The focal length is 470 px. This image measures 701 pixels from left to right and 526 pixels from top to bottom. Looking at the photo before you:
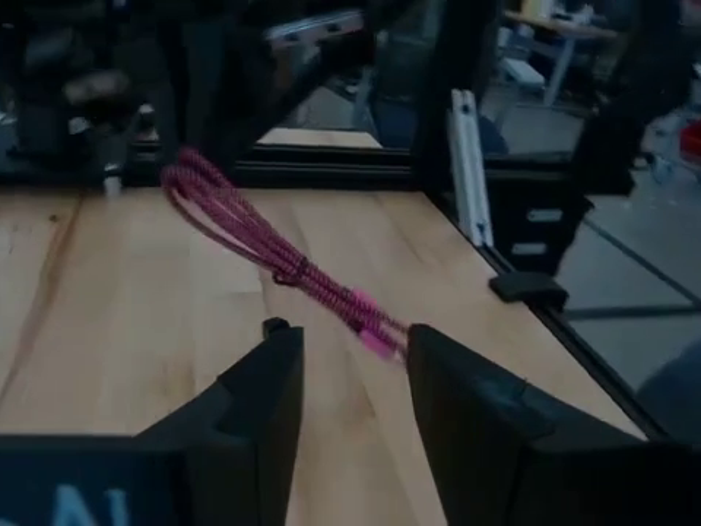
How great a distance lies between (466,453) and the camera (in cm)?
7.8

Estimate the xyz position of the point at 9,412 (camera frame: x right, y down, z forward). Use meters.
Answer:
(-0.161, 0.071, 0.211)

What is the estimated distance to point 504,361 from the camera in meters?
0.30

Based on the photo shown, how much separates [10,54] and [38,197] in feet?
0.36

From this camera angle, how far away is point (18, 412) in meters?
0.21

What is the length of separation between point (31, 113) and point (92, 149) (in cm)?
5.6

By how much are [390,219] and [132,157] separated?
9.71 inches

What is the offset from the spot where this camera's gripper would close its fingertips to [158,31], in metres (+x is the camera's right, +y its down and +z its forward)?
(-0.092, -0.127, 0.103)

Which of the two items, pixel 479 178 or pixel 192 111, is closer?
pixel 192 111

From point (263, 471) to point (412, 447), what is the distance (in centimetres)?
19.2

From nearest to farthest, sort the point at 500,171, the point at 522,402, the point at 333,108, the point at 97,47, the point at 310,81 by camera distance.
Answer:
the point at 522,402, the point at 97,47, the point at 310,81, the point at 500,171, the point at 333,108

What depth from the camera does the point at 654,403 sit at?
29.5 centimetres

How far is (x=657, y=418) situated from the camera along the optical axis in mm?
281

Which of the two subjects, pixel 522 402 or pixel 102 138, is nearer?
pixel 522 402

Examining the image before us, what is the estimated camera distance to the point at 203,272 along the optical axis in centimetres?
33.0

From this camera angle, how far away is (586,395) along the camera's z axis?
0.29 metres

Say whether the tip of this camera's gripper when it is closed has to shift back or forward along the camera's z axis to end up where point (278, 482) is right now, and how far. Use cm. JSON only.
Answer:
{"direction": "back", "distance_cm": 3.8}

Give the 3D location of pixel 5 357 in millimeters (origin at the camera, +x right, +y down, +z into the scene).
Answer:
(-183, 50, 237)

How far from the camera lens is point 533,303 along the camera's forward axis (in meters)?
0.36

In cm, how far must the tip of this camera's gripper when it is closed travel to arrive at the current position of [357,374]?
16.7

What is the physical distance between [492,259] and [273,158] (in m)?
0.24

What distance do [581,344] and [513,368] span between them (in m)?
0.06

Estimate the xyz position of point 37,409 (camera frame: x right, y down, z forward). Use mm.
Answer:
(-150, 70, 215)

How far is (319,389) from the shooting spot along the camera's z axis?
258 millimetres

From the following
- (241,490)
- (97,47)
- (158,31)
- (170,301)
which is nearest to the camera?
(241,490)

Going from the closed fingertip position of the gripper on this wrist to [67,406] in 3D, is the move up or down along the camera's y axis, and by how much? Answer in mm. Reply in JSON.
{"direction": "down", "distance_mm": 50}

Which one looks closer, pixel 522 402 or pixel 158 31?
pixel 522 402
